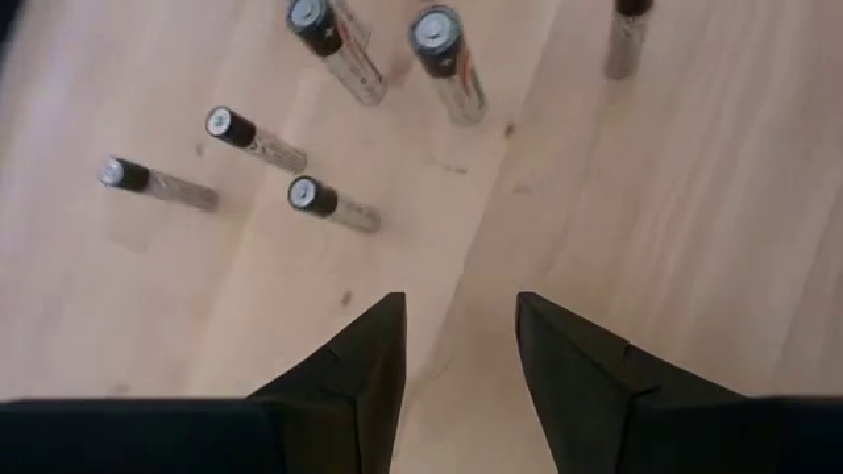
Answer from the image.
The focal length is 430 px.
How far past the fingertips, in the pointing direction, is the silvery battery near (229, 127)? approximately 4.4 centimetres
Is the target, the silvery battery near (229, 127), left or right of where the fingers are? left
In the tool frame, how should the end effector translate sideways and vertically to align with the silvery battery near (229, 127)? 7.3 centimetres to the left / 4.3 centimetres up
